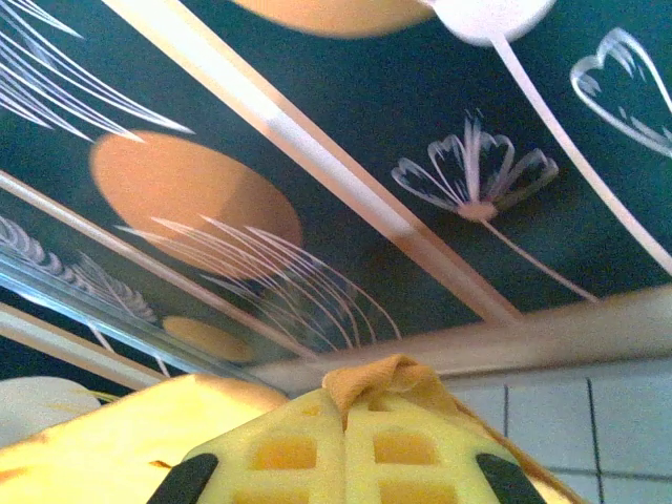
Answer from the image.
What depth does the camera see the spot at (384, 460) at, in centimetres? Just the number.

6.8

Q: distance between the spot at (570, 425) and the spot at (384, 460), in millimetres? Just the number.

488

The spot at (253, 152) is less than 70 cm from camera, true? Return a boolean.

true

